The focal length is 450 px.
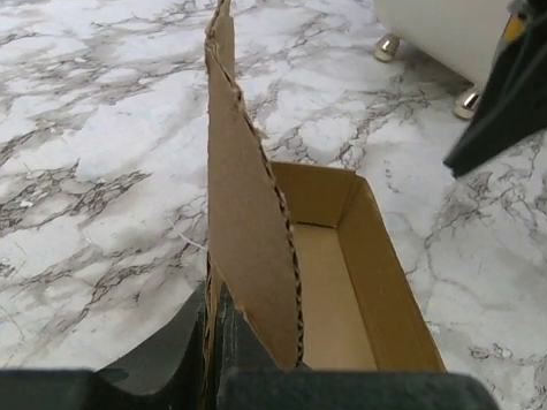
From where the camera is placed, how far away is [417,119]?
1.566ft

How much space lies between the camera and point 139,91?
1.406 ft

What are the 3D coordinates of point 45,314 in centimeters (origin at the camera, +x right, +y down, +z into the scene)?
(-13.3, 6.4, 25.0)

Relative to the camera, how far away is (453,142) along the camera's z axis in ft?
1.503

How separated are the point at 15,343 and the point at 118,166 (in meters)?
0.159

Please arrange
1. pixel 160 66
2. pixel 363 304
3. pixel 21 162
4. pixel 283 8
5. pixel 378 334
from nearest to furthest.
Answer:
pixel 378 334 → pixel 363 304 → pixel 21 162 → pixel 160 66 → pixel 283 8

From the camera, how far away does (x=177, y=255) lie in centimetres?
29.9

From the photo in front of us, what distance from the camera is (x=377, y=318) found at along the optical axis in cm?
26.4

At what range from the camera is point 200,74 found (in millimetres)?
468

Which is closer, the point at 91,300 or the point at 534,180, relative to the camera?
the point at 91,300

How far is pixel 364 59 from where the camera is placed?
555mm

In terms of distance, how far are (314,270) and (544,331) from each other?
16.0 centimetres

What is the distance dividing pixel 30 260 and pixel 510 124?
286 millimetres

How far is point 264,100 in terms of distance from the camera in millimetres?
452

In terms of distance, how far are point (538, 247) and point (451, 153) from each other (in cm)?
16.9

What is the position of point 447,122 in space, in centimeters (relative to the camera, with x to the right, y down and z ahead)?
(17.9, -8.4, 48.4)

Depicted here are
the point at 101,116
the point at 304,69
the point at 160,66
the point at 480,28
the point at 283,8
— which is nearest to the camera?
the point at 101,116

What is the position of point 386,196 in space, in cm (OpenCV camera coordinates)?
(9.2, -0.7, 38.0)

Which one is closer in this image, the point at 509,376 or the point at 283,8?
the point at 509,376

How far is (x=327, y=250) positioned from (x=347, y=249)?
0.014 m

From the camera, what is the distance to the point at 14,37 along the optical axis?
18.15 inches

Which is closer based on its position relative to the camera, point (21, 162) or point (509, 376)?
point (509, 376)

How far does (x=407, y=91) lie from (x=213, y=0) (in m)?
0.284
